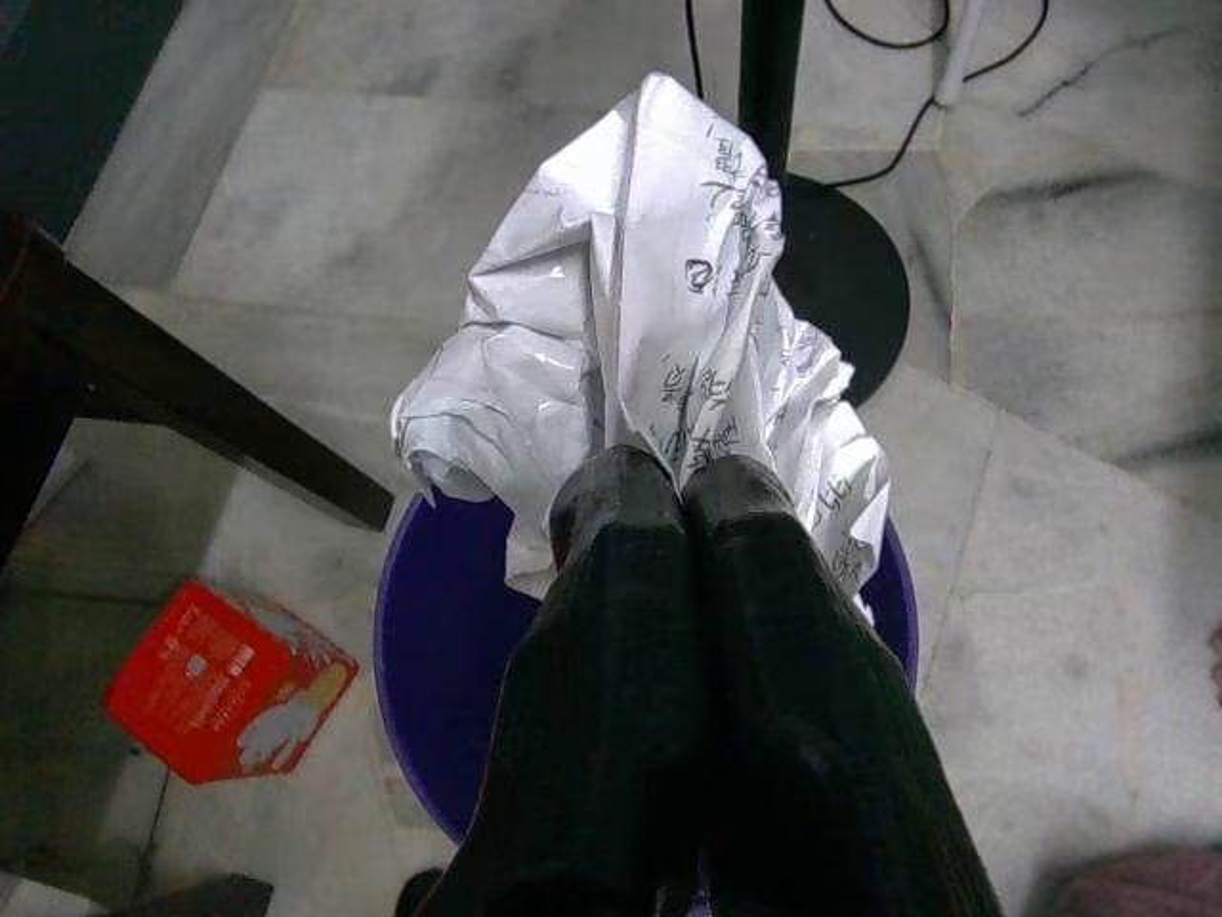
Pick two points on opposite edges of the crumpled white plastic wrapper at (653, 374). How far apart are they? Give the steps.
True size ~ 7.1 cm
Edge pixels: (412, 475), (793, 317)
Size in pixels = sqrt((793 - 412)**2 + (475 - 317)**2) = 412 px
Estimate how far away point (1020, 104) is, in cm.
78.0
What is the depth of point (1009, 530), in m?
0.66
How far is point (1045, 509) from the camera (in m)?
0.66
